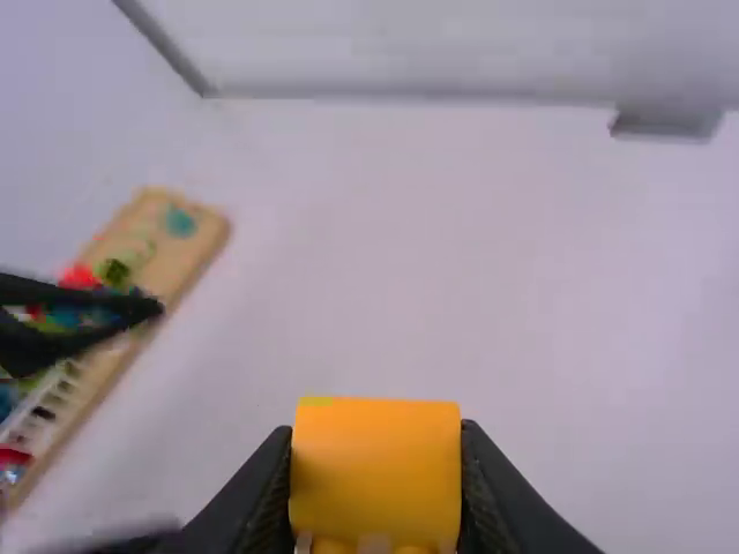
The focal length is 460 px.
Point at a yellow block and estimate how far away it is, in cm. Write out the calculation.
Location: (375, 466)
Edges: (291, 474), (460, 474)
Apparent size = 460 − 291 = 169 px
Physical size ≈ 3.1 cm
Distance from the camera = focal length × physical size / apparent size = 460 × 3.1 / 169 = 8.4 cm
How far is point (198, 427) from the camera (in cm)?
36.8
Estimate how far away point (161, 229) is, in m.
0.586
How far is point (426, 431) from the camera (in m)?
0.085
